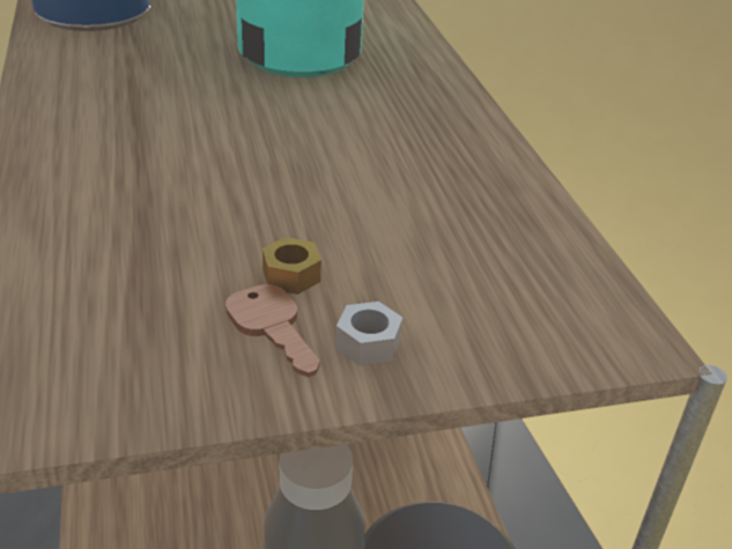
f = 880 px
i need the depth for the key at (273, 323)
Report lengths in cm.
Maybe 29.4 centimeters.

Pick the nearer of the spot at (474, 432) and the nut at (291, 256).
It looks like the nut at (291, 256) is nearer.

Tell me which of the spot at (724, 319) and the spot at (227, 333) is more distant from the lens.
the spot at (724, 319)

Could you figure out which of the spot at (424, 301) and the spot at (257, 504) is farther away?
Looks like the spot at (257, 504).

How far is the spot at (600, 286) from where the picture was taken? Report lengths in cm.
Estimated at 32.6 centimeters.

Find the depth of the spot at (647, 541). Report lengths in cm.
Its depth is about 33.6 centimeters.

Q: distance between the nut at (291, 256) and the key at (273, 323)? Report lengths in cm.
Looks like 3.7 centimeters.

